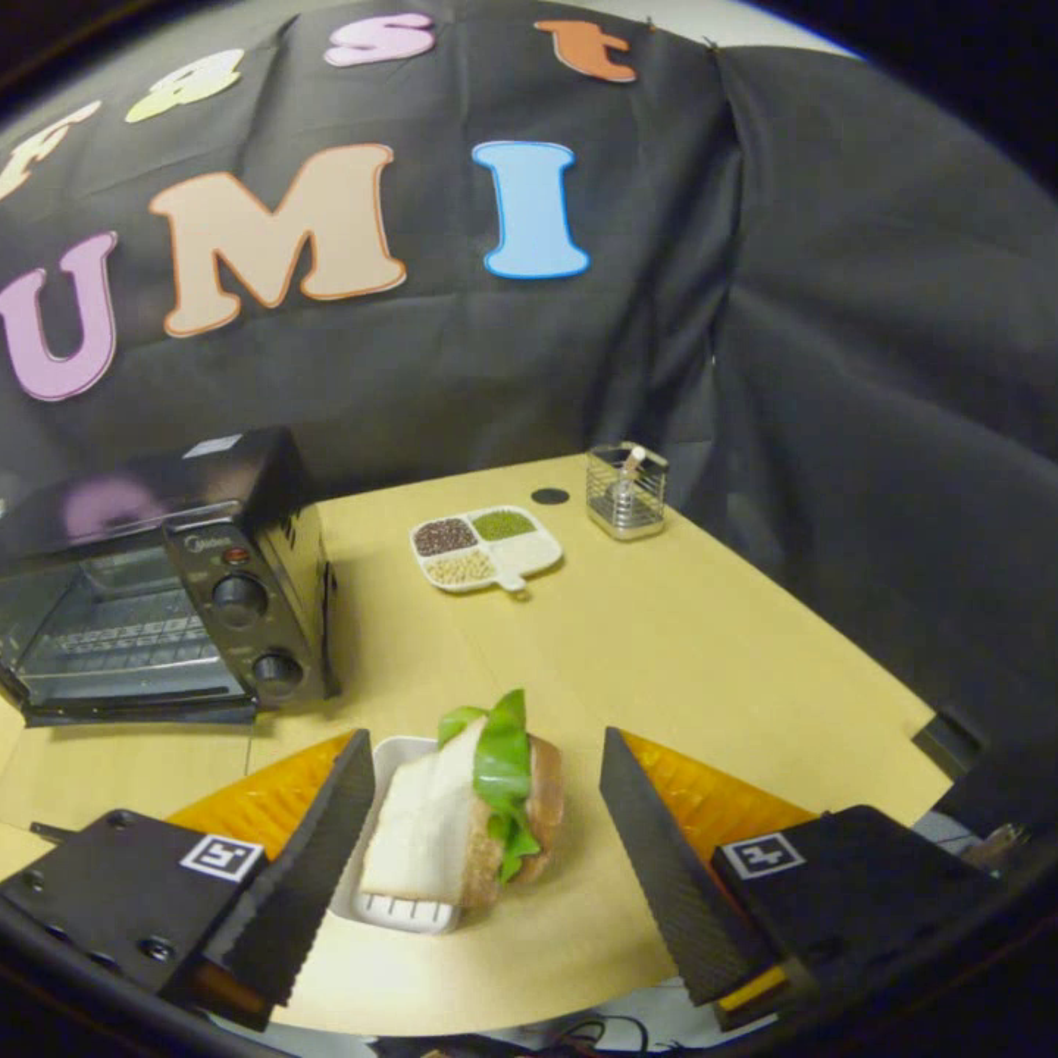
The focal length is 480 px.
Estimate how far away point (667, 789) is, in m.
0.095
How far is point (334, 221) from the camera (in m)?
0.489
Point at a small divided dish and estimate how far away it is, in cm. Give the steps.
Pixel: (481, 548)
Edges: (419, 565), (555, 538)
Span in pixels = √((555 − 419)² + (565 − 538)²) = 139 px
Actual span ≈ 15.3 cm
Distance = focal length × actual span ÷ span in pixels = 480 × 15.3 ÷ 139 = 52.8 cm
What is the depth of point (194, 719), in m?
0.290
